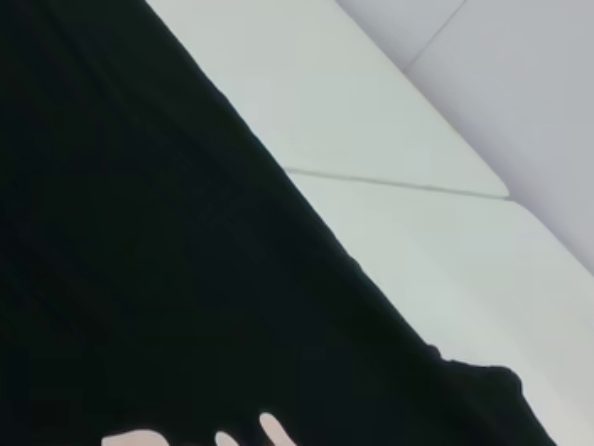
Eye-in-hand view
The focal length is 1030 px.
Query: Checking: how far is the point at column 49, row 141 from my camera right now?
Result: Maybe 0.49m.
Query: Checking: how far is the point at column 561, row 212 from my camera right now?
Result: Maybe 0.97m.
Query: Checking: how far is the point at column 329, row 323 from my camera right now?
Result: Maybe 0.54m.
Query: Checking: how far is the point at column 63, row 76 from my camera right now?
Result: Maybe 0.54m.
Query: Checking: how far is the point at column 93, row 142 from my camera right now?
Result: Maybe 0.51m.
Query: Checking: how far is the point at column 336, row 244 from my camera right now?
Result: Maybe 0.61m.
